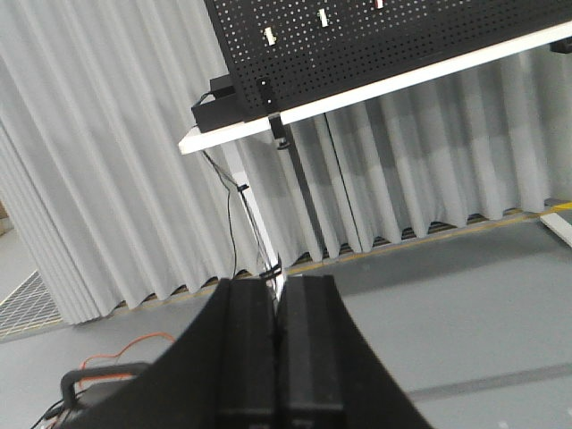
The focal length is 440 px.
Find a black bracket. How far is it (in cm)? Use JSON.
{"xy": [263, 82], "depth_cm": 106.2}
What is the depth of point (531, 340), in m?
1.277
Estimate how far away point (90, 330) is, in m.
2.089
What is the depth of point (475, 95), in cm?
169.6
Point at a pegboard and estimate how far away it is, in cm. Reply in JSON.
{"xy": [310, 62], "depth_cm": 104.4}
